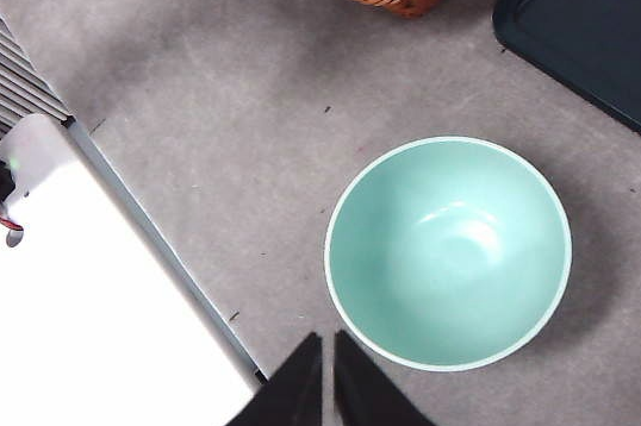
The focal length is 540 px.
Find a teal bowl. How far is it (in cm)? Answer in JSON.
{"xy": [449, 249], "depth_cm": 31.9}
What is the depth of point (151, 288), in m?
0.388
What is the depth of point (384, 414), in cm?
8.4
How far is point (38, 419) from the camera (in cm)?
38.7
